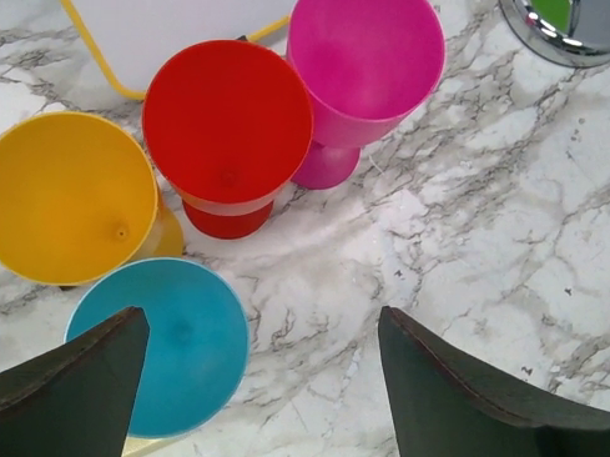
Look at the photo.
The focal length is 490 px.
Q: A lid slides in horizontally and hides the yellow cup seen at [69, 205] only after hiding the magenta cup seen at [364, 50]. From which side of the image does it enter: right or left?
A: Right.
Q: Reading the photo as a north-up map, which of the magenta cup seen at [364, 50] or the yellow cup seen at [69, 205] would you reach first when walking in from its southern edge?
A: The yellow cup.
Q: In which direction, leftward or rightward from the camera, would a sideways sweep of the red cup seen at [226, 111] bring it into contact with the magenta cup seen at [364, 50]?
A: Rightward.
